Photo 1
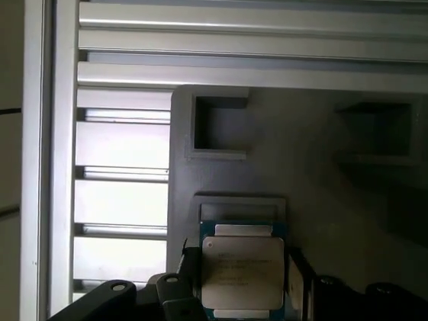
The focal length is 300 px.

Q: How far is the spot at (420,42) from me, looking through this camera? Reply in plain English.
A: It's about 0.200 metres away.
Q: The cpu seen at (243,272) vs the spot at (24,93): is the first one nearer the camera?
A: yes
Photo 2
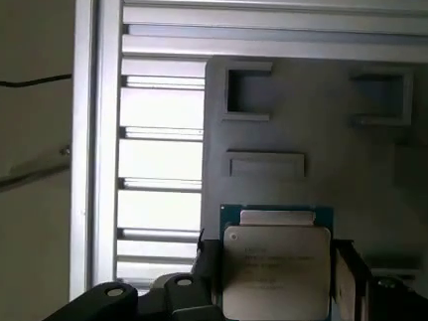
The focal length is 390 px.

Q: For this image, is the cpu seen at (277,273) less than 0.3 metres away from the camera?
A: yes
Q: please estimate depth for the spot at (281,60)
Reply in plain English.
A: It's roughly 0.288 metres from the lens.
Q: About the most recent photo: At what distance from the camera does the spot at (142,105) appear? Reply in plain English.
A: The spot at (142,105) sits about 0.305 metres away.
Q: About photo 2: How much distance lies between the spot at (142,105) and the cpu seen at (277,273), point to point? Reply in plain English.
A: Best guess: 0.189 metres.
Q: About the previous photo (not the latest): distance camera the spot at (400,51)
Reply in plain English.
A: The camera is 0.201 metres from the spot at (400,51).
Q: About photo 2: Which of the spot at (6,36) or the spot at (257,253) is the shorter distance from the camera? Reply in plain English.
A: The spot at (257,253) is closest.
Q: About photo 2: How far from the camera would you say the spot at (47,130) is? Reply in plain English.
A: Its depth is about 1.166 metres.
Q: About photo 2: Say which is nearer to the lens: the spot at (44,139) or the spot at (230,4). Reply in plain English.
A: Going with the spot at (230,4).
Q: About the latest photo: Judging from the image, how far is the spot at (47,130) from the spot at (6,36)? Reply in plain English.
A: Somewhere around 0.293 metres.
